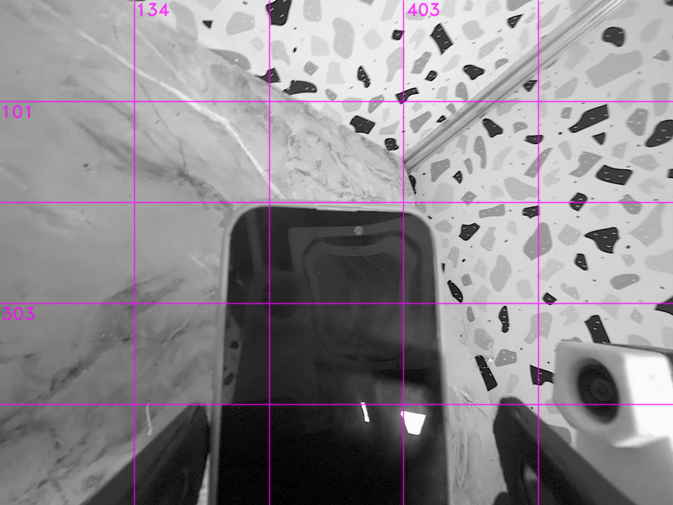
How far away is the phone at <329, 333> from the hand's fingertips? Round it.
1 inch
